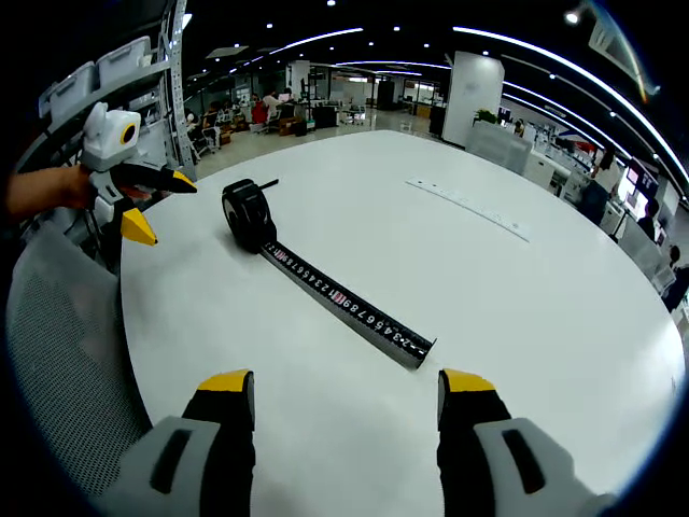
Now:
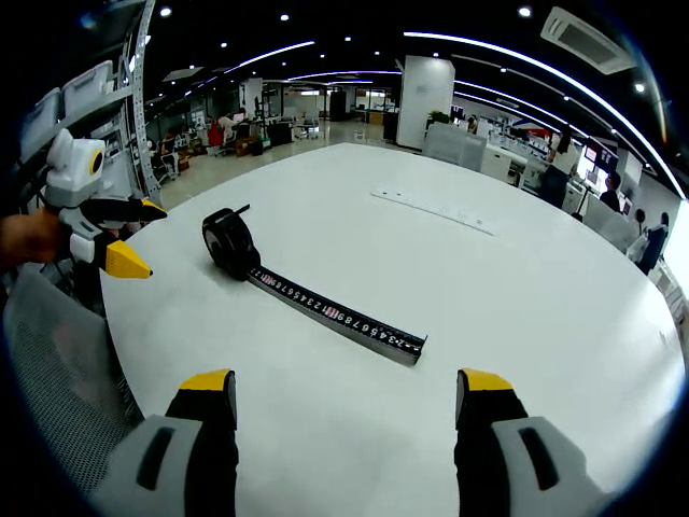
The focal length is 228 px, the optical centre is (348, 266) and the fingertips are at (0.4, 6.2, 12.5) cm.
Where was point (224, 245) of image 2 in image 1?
[240, 215]
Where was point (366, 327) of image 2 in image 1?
[371, 319]
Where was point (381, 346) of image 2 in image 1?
[384, 342]
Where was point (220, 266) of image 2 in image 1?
[236, 237]
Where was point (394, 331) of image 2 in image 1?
[401, 328]
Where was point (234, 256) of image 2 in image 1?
[249, 228]
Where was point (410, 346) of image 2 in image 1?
[415, 348]
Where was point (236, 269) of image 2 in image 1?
[249, 241]
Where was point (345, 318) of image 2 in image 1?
[351, 305]
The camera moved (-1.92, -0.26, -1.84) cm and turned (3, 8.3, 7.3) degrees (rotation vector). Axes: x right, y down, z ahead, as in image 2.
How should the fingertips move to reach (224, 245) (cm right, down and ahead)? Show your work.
In image 1: (240, 215)
Lens distortion: too large to triangulate
Depth ≈ 25.5 cm
Right of the camera ≈ -15.5 cm
Down from the camera ≈ -2.7 cm
Offset = (right, down, depth) − fingertips = (-15.5, -2.7, 25.5) − (0.4, 6.2, 12.5) = (-15.9, -8.9, 13.0) cm
Between the fingers? no
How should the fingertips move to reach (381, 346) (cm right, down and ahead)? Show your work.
In image 1: (384, 342)
Lens distortion: small
With the camera's turn undone = (384, 342) rotated by (-3, -8.3, -7.3) degrees = (361, 351)
Parallax in x = 361 − 381 = -20 px
Pixels from centre = 361 − 348 = 13 px
Depth = (focal length × move right − pixels from centre × move ahead) ÷ parallax = (228 × (-1.92) − 13 × (-1.84)) ÷ (-20) = (-437.76 − (-23.92)) ÷ (-20) = -413.84 ÷ (-20) = 20.7 cm
Right of the camera ≈ 3.2 cm
Down from the camera ≈ 7.6 cm
Offset = (right, down, depth) − fingertips = (3.2, 7.6, 20.7) − (0.4, 6.2, 12.5) = (2.8, 1.4, 8.2) cm
Between the fingers? no
